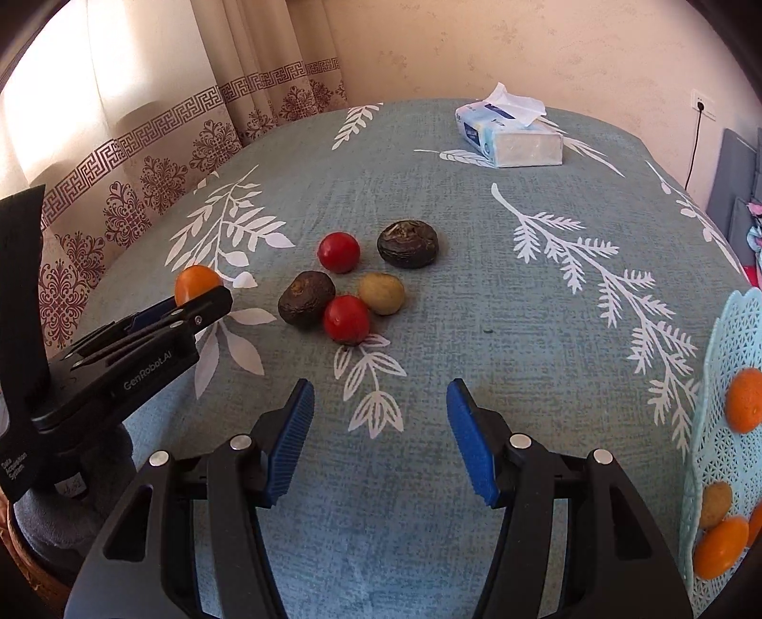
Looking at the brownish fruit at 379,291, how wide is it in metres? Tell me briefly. About 0.027 m, judging by the image.
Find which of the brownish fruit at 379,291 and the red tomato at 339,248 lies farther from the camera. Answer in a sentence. My answer is the red tomato.
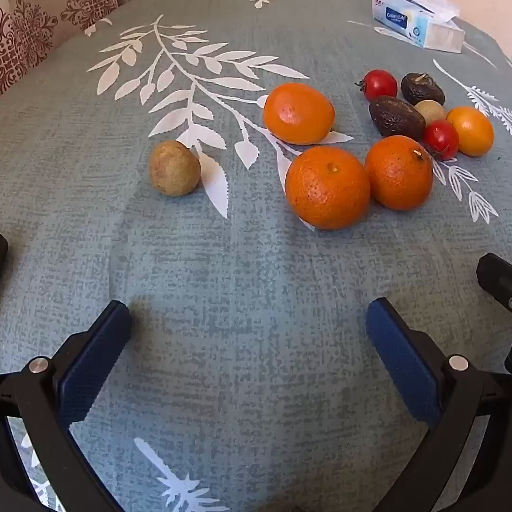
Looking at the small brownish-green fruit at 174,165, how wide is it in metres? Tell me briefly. About 0.025 m, judging by the image.
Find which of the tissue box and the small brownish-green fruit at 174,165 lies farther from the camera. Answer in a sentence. My answer is the tissue box.
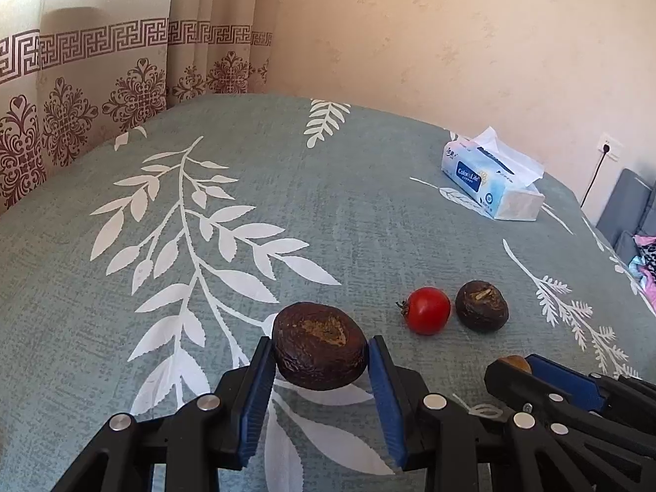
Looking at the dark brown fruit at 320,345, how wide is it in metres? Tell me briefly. About 0.036 m, judging by the image.
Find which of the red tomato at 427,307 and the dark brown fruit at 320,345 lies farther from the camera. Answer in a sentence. My answer is the red tomato.
